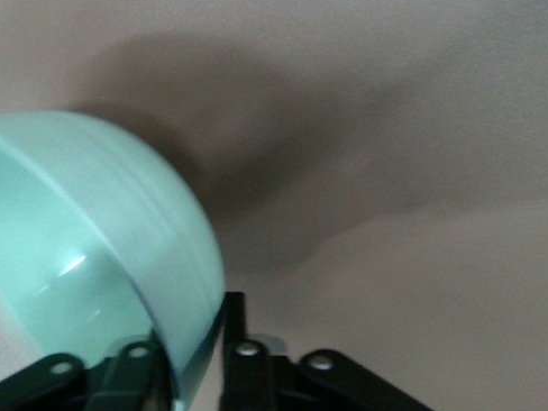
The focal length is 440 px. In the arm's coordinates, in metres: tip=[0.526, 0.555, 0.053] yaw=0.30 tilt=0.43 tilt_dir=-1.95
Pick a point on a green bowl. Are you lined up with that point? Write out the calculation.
Green bowl: pixel (74, 234)
Going straight down, the gripper lands at: (239, 234)
Error right in the picture ≈ -0.076 m
Error up in the picture ≈ 0.002 m
Picture right, in the arm's axes = (cos(yaw), sin(yaw)) = (cos(0.30), sin(0.30)) = (0.955, 0.296)
Picture up, in the arm's axes = (-sin(yaw), cos(yaw)) = (-0.296, 0.955)
Move = error right × picture right + error up × picture up = -0.076 × (0.955, 0.296) + 0.002 × (-0.296, 0.955) = (-0.073, -0.021) m
Target = tip + move = (0.526, 0.555) + (-0.073, -0.021) = (0.453, 0.534) m
Distance to move = √((-0.073)² + (-0.021)²) = 0.076 m
Lined up (within 0.02 m)? 0.076 ≥ 0.02, so no
